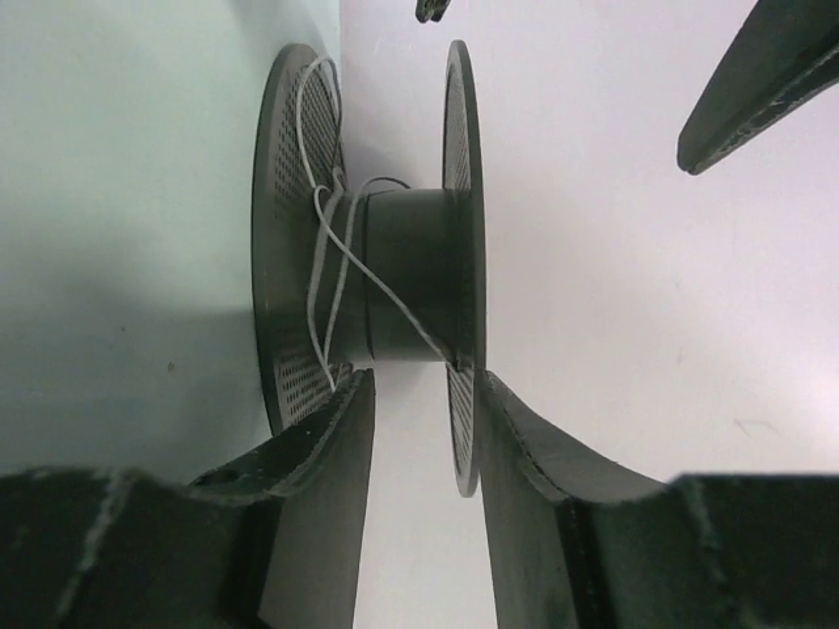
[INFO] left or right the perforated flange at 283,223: left
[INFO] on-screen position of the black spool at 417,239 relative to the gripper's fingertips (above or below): above
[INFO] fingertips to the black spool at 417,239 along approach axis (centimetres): 6
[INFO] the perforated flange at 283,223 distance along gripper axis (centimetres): 5
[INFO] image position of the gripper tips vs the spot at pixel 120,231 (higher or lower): lower
